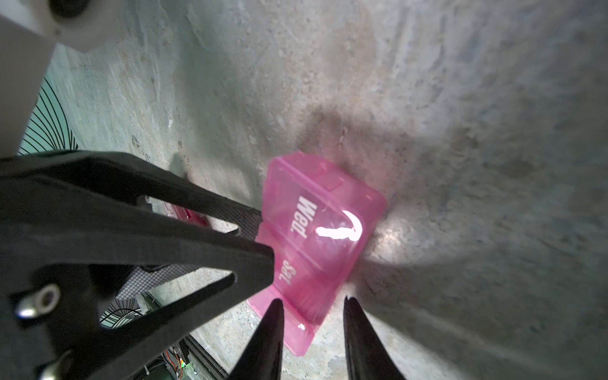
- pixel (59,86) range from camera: 41.1 cm.
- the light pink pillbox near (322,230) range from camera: 7.4 cm.
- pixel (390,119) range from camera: 6.9 cm.
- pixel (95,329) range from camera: 7.1 cm.
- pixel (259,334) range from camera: 7.3 cm.
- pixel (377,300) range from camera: 9.2 cm.
